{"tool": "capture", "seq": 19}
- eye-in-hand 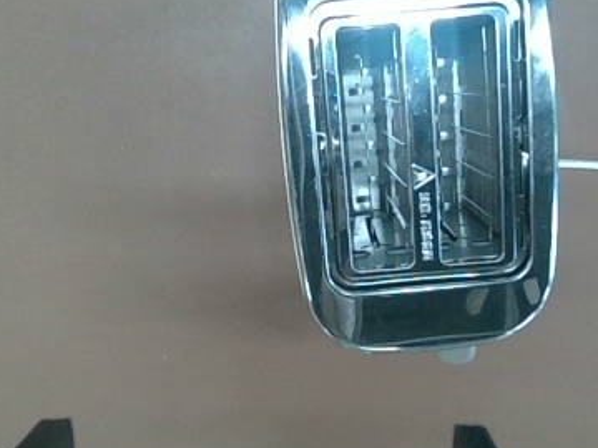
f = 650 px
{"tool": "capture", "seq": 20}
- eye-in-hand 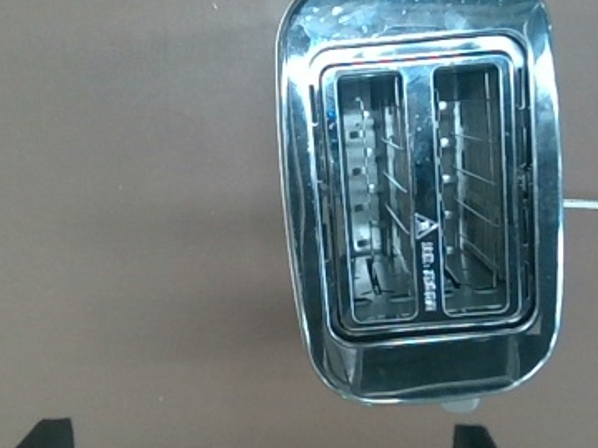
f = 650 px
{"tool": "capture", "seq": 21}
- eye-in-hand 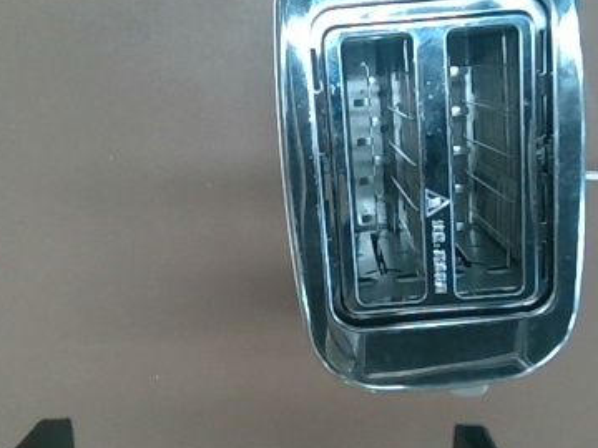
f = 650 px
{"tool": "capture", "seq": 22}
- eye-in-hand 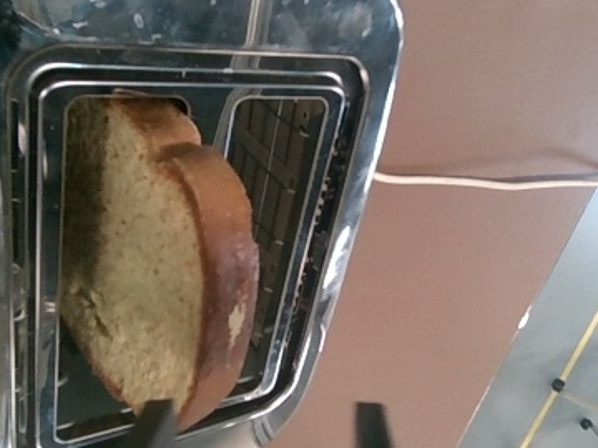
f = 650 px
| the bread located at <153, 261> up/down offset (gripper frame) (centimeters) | up 4 |
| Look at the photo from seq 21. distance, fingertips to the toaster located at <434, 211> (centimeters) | 19 |
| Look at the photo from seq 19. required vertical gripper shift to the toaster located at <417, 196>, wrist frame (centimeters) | up 4 |
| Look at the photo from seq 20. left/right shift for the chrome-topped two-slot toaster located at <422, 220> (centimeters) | right 7 |
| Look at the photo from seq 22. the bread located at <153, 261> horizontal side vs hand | left |
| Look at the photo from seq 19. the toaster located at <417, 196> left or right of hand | right |
